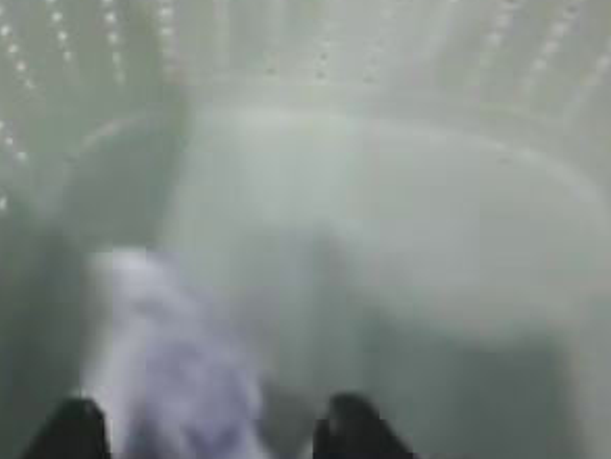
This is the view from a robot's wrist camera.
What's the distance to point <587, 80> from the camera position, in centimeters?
It's 19.4 cm away.

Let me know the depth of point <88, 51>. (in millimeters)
Close to 188 mm.

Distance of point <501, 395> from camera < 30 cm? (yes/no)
yes

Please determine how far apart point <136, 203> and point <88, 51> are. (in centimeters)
Around 3.1 cm, point to point.

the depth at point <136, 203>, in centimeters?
Roughly 19.8 cm from the viewpoint.

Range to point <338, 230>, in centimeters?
It's about 20.0 cm away.

